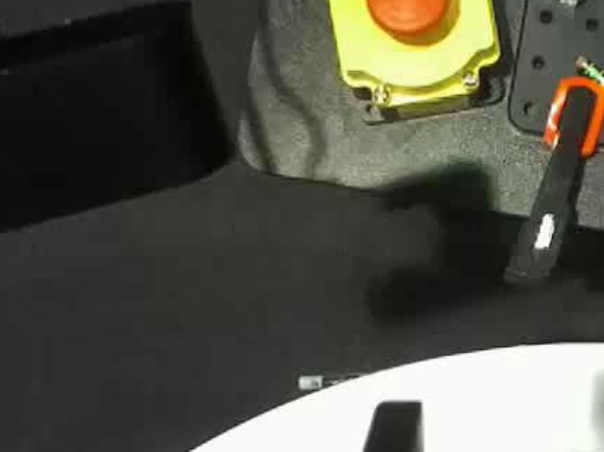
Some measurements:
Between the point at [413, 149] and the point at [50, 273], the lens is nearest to the point at [413, 149].
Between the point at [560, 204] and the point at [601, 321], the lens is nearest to the point at [560, 204].
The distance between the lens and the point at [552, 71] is 580 mm.
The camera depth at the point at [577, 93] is 565 mm.
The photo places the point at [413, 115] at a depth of 606 mm.
